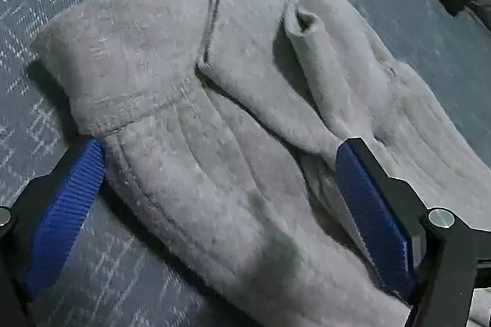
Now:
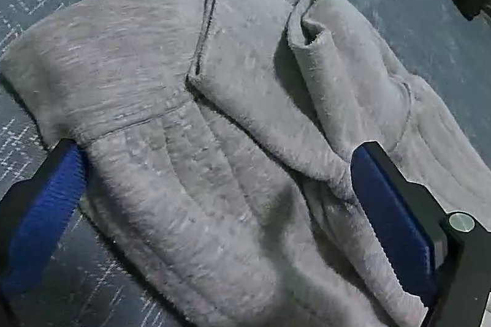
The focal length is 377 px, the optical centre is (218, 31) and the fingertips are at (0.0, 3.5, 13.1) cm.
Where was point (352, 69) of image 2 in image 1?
[343, 56]
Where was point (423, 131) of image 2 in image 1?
[410, 114]
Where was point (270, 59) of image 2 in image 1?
[269, 47]
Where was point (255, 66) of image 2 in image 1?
[255, 54]
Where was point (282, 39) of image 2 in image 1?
[279, 28]
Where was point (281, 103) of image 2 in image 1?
[279, 87]
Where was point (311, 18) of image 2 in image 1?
[305, 9]
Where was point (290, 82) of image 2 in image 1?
[288, 68]
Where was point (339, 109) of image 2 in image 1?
[332, 90]
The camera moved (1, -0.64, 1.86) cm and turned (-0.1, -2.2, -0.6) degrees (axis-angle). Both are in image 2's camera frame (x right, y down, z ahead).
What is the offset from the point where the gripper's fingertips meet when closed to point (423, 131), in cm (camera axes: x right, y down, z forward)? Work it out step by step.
In image 1: (410, 114)
Lens distortion: too large to triangulate
Estimated depth ≈ 19.7 cm
Right of the camera ≈ 12.4 cm
Down from the camera ≈ 6.0 cm
Offset = (right, down, depth) − fingertips = (12.4, 6.0, 19.7) − (0.0, 3.5, 13.1) = (12.4, 2.5, 6.6) cm
Is that point where the fingertips would close? no
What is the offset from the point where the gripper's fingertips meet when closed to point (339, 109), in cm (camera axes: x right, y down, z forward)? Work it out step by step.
In image 1: (332, 90)
Lens distortion: too large to triangulate
Estimated depth ≈ 14.4 cm
Right of the camera ≈ 4.9 cm
Down from the camera ≈ 3.2 cm
Offset = (right, down, depth) − fingertips = (4.9, 3.2, 14.4) − (0.0, 3.5, 13.1) = (4.9, -0.3, 1.3) cm
Is that point where the fingertips would close? maybe
